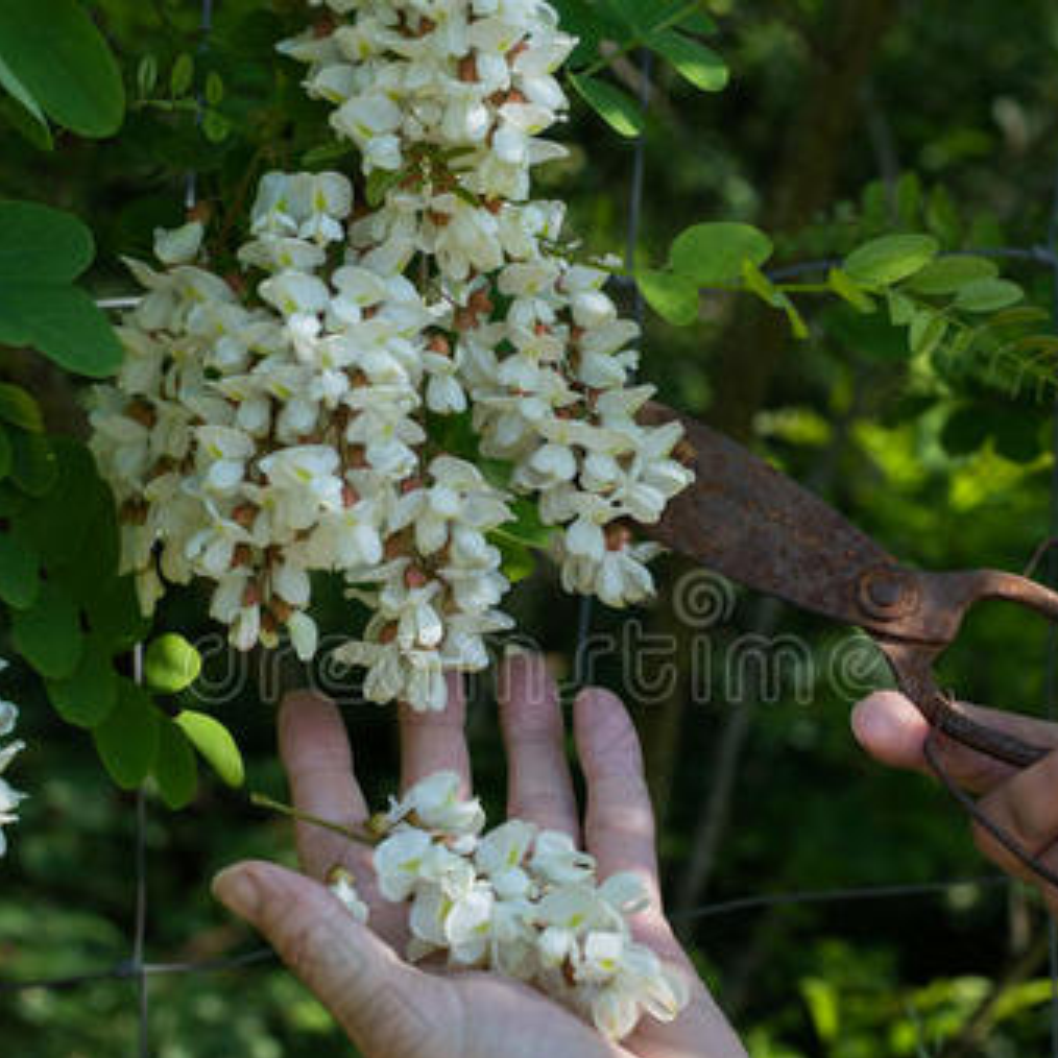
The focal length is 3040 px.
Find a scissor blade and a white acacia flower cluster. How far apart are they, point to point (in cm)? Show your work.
Scissor blade: pixel (765, 527), depth ≈ 85.5 cm
White acacia flower cluster: pixel (518, 906), depth ≈ 79.4 cm
Gap in the image plane ≈ 12.2 cm
Depth gap = 85.5 - 79.4 = 6.1 cm
Total distance = √(gap in the image plane² + depth gap²) = √(12.2² + 6.1²) = 13.6 cm
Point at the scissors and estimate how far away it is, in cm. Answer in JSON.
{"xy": [921, 618], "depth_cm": 85.4}
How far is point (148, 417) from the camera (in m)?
0.80
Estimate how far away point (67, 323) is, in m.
0.75
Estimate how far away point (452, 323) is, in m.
0.80
